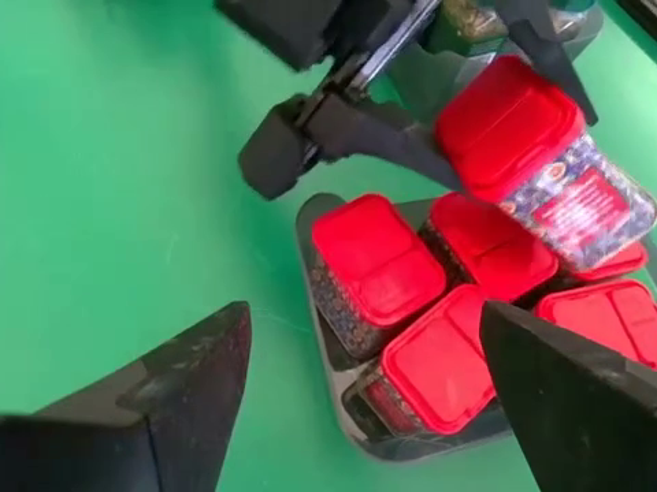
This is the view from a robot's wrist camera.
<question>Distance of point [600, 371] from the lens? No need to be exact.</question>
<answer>3 inches</answer>
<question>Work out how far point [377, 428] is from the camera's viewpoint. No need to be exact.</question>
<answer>9 inches</answer>
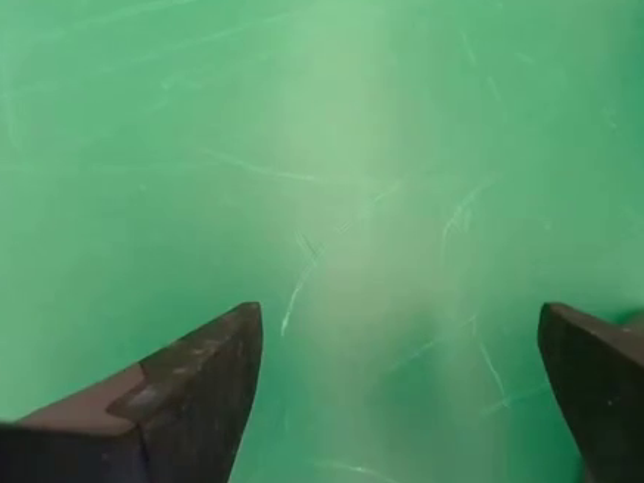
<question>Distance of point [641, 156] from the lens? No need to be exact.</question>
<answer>6 inches</answer>
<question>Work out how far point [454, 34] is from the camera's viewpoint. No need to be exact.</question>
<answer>6 inches</answer>
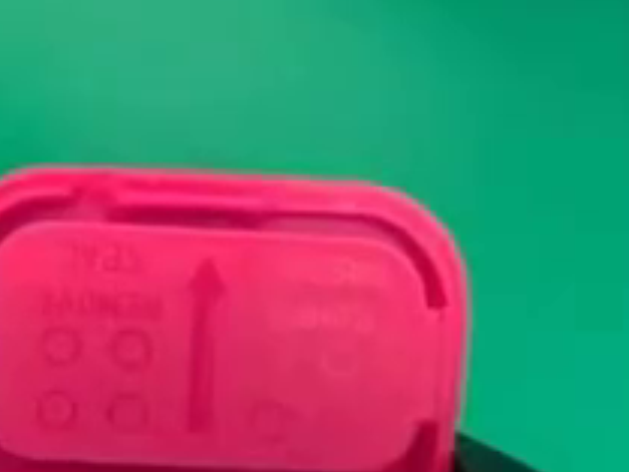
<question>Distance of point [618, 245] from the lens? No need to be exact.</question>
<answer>7 inches</answer>
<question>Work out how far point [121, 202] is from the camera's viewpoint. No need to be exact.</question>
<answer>3 inches</answer>
